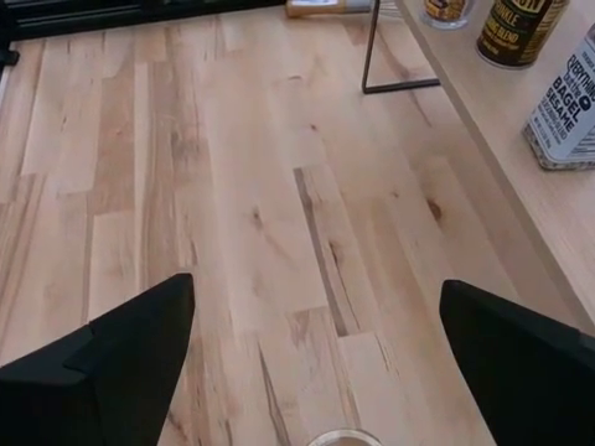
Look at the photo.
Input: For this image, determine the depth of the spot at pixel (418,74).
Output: 54.8 centimetres
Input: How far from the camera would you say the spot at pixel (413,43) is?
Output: 58.4 centimetres
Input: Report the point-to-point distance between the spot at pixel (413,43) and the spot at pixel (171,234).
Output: 43.6 centimetres
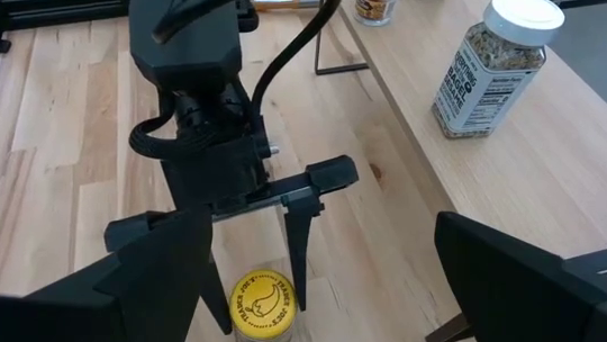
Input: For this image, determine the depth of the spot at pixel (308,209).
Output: 25.8 centimetres
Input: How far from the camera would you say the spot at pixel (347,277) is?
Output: 38.8 centimetres
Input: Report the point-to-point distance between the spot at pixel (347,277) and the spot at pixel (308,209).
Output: 16.0 centimetres
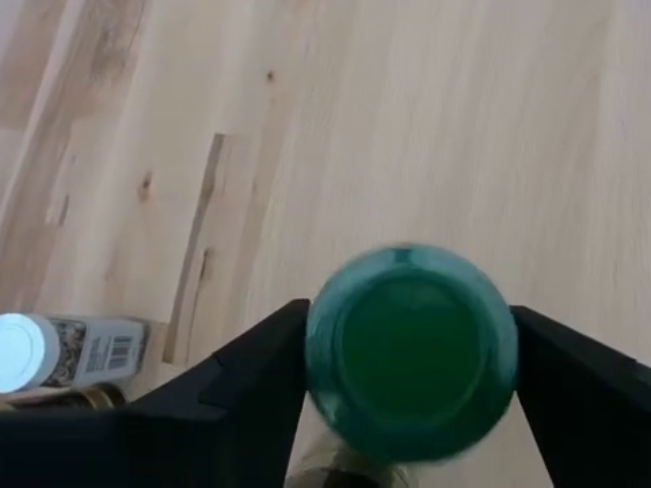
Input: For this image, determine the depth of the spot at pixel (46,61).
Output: 44.0 centimetres
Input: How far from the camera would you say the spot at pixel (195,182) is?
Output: 39.0 centimetres
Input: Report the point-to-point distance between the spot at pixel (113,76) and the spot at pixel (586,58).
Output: 39.5 centimetres
